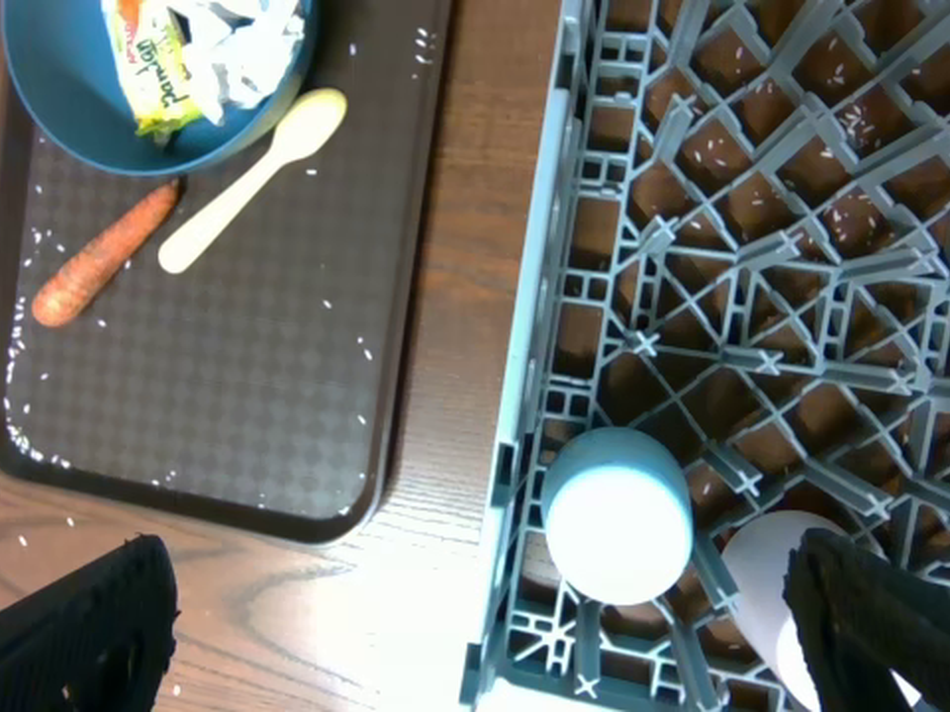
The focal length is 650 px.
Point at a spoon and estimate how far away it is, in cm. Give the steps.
Position in the image: (313, 117)
Edges: (170, 272), (339, 91)
Apparent size = √((339 − 170)² + (272 − 91)²) = 248 px
Physical size ≈ 15.9 cm
Distance = focal length × physical size / apparent size = 650 × 15.9 / 248 = 41.7 cm
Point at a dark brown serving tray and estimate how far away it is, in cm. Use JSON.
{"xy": [200, 404], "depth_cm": 42.4}
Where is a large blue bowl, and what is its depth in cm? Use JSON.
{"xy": [60, 56], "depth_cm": 40.5}
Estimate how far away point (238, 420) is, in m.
0.42
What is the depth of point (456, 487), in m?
0.40
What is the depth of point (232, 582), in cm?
42.7
